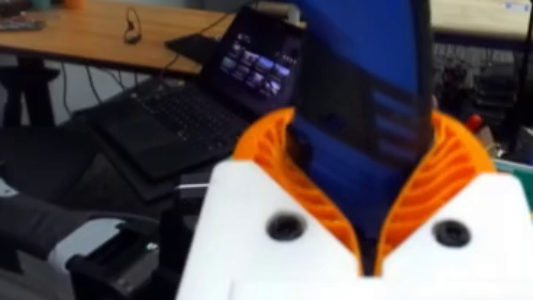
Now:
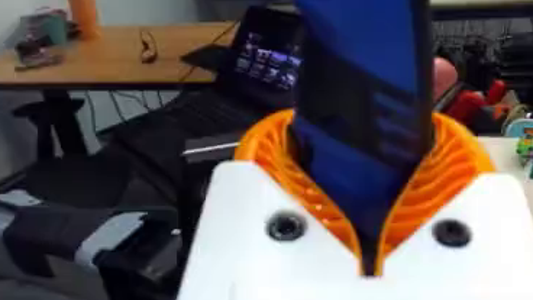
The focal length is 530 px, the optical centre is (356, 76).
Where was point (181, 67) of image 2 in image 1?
[165, 53]
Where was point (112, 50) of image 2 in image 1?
[95, 24]
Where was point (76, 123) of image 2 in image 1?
[47, 94]
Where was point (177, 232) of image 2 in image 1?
[153, 246]
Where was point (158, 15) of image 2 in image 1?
out of view
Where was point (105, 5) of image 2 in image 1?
out of view
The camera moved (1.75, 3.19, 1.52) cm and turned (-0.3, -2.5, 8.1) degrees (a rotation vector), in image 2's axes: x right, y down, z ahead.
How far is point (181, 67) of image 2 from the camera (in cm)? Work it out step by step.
Same point in image 1: (165, 53)
Lens distortion: small
Without the rotation = (165, 53) rotated by (0.3, 2.5, -8.1) degrees = (189, 76)
Parallax in y = 76 − 67 = 9 px, too small to triangulate
Estimated depth ≈ 185.4 cm
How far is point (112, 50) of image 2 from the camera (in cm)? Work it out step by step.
Same point in image 1: (95, 24)
Lens distortion: small
Without the rotation = (95, 24) rotated by (0.3, 2.5, -8.1) degrees = (118, 57)
Parallax in y = 57 − 50 = 7 px, too small to triangulate
Estimated depth ≈ 216.5 cm
